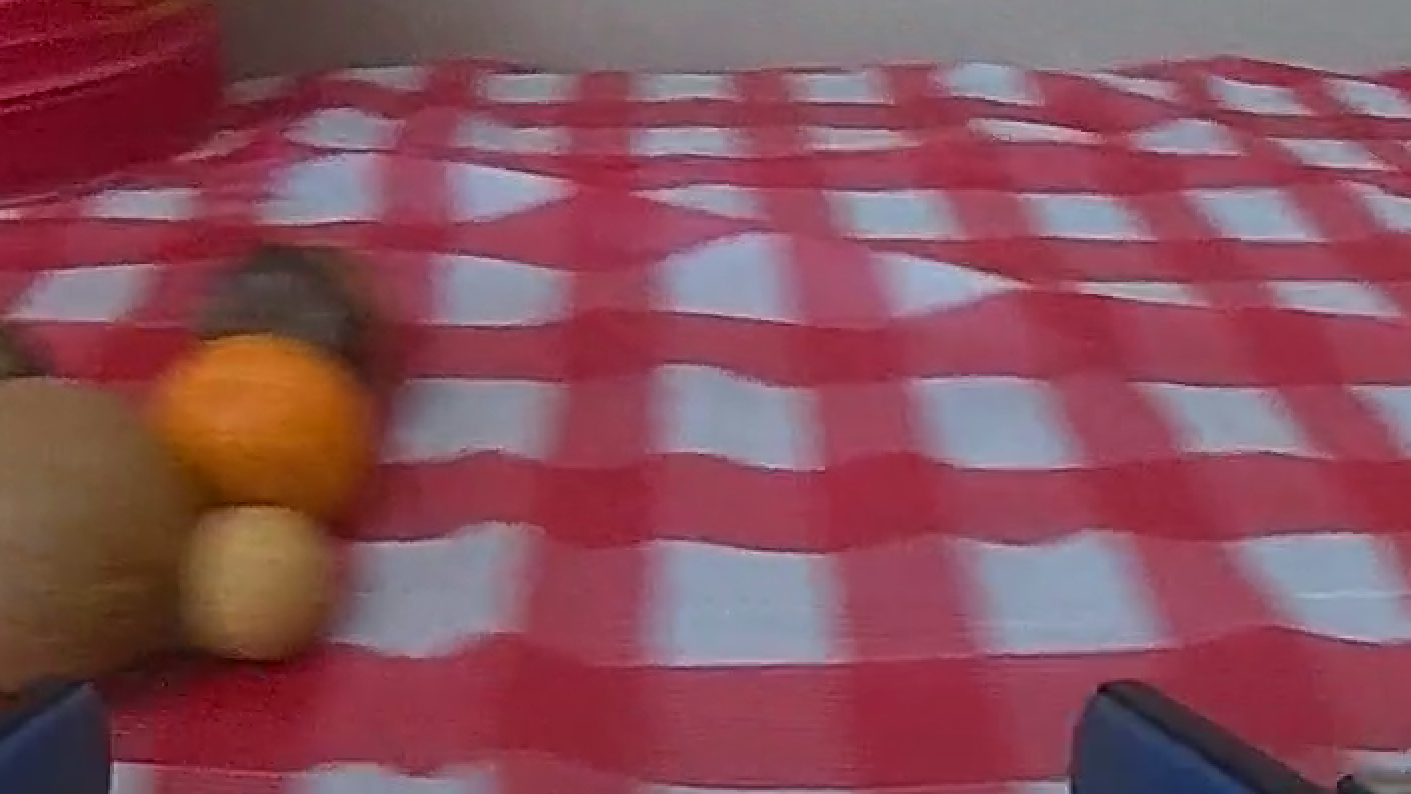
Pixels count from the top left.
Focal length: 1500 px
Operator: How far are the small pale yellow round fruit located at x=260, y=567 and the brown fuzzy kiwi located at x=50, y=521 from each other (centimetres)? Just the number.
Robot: 3.5
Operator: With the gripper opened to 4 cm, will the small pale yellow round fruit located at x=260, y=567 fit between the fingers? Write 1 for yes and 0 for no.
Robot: 1
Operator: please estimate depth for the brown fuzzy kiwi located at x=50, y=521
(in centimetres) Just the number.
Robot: 21.4
